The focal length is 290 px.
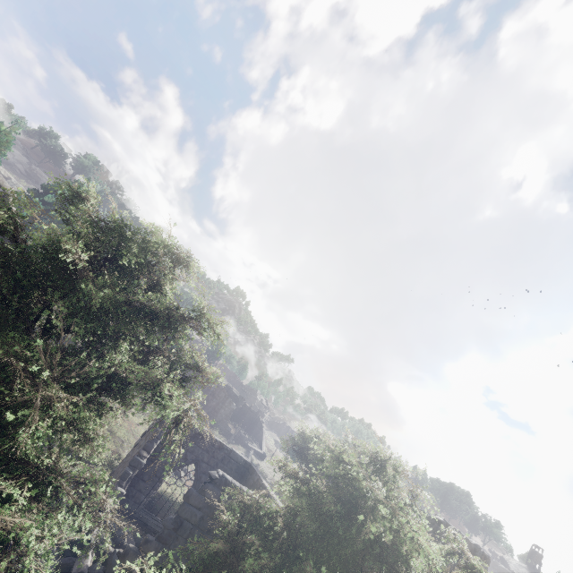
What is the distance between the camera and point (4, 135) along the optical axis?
70.8 feet

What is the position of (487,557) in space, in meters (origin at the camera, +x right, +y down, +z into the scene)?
(10.09, 13.60, 14.38)

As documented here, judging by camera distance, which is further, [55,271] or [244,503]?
[244,503]

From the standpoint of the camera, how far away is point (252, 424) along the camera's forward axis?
178ft

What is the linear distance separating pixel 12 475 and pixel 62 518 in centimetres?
89

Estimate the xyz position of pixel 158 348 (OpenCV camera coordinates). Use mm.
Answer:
(-3931, 1917, 8828)

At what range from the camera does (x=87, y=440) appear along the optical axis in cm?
659

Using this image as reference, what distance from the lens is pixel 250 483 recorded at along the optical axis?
47.8ft

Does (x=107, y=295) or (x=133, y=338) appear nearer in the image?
(x=107, y=295)

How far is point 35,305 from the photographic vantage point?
7945 millimetres

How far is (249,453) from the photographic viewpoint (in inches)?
1674

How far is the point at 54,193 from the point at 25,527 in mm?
38263

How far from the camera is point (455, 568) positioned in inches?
275

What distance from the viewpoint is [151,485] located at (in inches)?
547

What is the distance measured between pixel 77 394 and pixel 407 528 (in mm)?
6392

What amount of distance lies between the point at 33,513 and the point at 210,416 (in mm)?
42961

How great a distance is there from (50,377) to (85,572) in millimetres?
8236

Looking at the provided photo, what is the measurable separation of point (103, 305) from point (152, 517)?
44.6 ft

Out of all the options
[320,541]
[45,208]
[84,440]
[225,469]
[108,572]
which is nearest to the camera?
[320,541]

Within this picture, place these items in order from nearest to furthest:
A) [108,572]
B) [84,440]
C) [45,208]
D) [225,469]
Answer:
[84,440]
[108,572]
[225,469]
[45,208]

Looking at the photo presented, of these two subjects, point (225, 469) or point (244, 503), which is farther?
point (225, 469)

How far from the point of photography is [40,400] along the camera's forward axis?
4062 millimetres

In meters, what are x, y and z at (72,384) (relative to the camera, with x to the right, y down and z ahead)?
(-4.24, 1.95, 5.70)
